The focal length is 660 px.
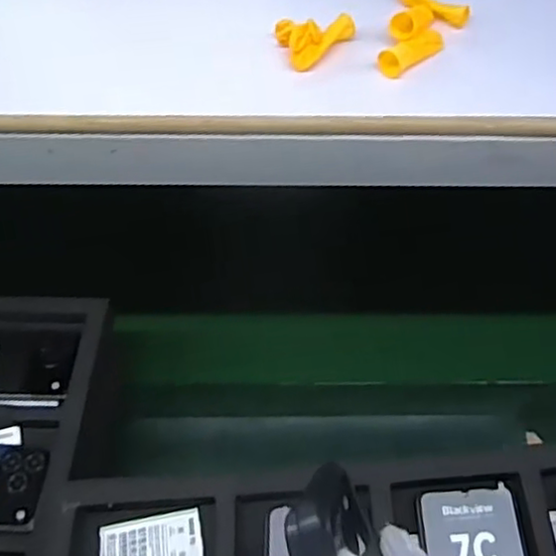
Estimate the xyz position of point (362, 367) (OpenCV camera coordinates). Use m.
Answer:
(0.134, 0.138, 1.028)

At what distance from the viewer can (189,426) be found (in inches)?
29.49

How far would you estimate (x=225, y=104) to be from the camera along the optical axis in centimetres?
93.6

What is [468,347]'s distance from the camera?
1.090 meters

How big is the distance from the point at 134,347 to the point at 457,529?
48.7 cm

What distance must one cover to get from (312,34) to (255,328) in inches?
21.37

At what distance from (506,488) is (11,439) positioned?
46.2 cm

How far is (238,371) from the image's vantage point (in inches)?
37.25

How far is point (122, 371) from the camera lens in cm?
83.9

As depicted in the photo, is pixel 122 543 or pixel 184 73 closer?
pixel 122 543

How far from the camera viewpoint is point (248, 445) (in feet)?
2.419

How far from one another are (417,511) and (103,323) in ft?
1.263

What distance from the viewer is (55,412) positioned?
67.2 centimetres

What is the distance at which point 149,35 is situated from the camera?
2.880 feet

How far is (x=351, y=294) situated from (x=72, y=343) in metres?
0.458

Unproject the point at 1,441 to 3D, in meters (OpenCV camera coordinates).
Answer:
(-0.260, 0.154, 0.671)

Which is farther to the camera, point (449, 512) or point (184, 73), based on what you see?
point (184, 73)

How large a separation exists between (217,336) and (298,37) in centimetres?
53.0

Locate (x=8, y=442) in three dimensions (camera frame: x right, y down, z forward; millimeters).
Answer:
(-254, 156, 671)

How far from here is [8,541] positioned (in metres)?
0.615
